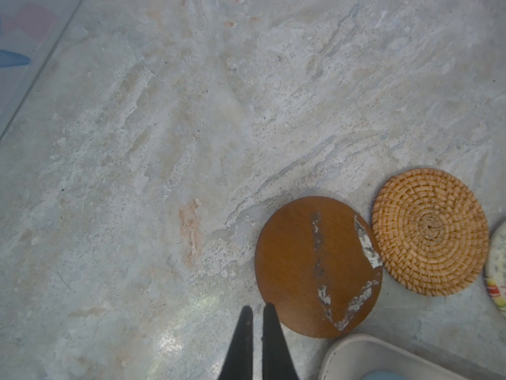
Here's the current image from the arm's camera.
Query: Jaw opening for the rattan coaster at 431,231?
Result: 10.3 centimeters
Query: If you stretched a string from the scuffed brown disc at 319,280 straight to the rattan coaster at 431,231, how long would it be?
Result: 11.2 centimeters
